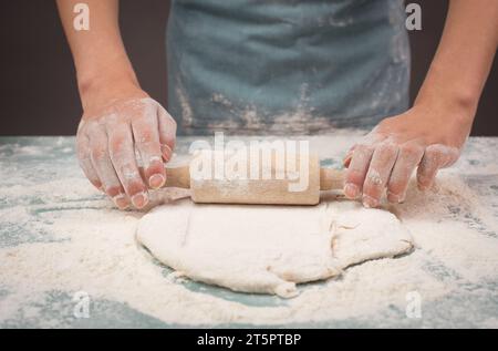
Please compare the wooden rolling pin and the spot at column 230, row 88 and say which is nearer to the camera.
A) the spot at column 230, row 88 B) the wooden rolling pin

B) the wooden rolling pin

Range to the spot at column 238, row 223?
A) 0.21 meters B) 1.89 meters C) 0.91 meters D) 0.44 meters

C) 0.91 meters

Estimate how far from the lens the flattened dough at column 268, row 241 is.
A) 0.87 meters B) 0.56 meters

A) 0.87 meters

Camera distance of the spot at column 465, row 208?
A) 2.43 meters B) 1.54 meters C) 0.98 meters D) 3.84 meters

C) 0.98 meters

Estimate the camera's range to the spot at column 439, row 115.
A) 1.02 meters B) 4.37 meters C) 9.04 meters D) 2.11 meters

A) 1.02 meters

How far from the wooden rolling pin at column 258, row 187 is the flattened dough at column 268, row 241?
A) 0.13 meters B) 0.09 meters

B) 0.09 meters

